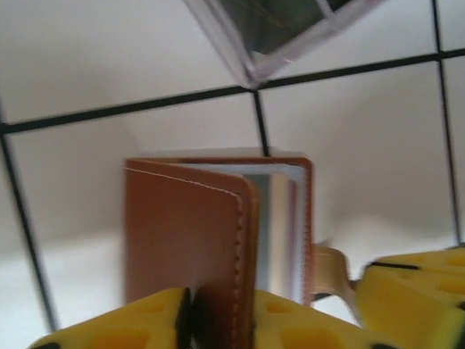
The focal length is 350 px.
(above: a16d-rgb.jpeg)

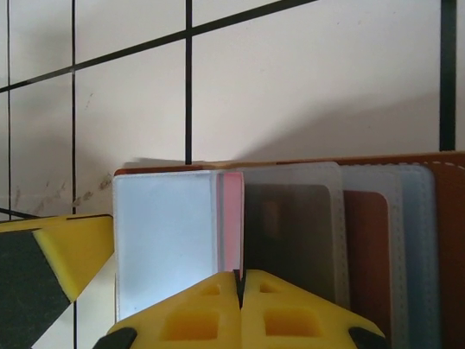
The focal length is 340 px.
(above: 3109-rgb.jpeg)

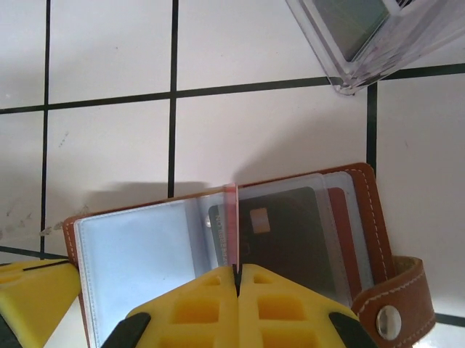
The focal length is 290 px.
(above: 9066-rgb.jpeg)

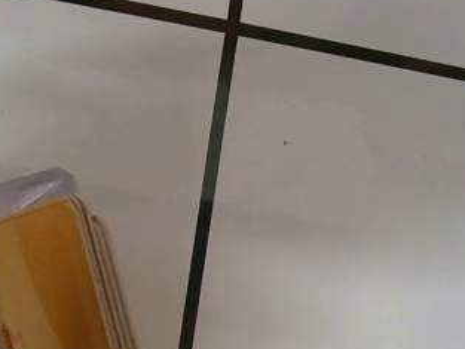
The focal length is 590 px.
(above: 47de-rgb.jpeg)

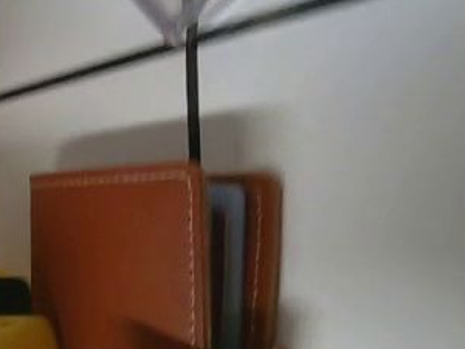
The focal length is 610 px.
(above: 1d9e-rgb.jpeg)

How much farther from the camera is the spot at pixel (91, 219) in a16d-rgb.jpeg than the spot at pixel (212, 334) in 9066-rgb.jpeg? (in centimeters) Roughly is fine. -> 8 centimeters
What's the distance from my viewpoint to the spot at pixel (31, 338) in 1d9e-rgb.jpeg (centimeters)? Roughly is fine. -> About 16 centimeters
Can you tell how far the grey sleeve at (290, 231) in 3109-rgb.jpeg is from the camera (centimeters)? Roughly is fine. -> About 12 centimeters
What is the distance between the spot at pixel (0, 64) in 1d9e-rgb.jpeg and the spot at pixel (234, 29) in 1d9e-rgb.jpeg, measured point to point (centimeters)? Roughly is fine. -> About 10 centimeters
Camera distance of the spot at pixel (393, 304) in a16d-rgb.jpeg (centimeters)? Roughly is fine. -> About 11 centimeters
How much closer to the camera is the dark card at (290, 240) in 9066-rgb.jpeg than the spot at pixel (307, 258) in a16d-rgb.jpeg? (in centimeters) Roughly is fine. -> 4 centimeters
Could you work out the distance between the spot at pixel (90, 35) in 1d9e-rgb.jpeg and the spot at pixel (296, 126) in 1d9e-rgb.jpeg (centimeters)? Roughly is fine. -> About 8 centimeters
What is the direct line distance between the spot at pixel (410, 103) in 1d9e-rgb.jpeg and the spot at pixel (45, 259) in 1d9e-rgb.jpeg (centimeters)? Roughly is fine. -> About 11 centimeters
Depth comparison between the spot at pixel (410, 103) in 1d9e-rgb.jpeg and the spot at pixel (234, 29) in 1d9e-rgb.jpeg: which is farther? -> The spot at pixel (234, 29) in 1d9e-rgb.jpeg
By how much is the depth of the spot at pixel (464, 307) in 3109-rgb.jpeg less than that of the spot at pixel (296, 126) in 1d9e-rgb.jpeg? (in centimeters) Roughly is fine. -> 6 centimeters
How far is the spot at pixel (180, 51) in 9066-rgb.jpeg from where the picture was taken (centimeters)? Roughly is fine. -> About 16 centimeters
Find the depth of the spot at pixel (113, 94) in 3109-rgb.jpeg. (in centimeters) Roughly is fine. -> About 19 centimeters
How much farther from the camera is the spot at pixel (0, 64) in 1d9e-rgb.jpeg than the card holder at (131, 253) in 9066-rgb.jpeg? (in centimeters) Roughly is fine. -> 7 centimeters
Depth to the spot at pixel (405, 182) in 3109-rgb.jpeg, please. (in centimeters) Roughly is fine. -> About 9 centimeters
